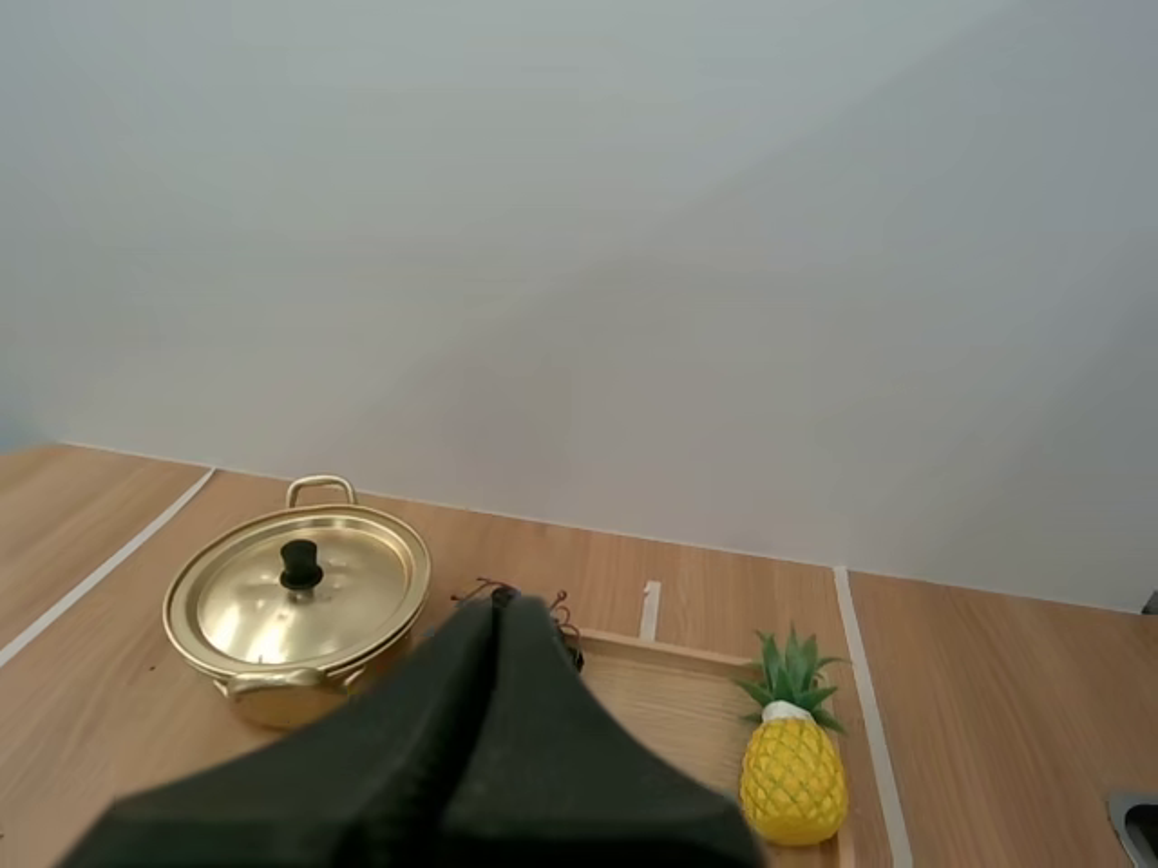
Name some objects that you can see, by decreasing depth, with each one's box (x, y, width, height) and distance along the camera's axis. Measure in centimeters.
1. wooden tray: [581, 631, 275, 235], 48.3 cm
2. gold pot with lid: [163, 476, 268, 253], 44.5 cm
3. yellow toy pineapple: [736, 627, 113, 219], 37.6 cm

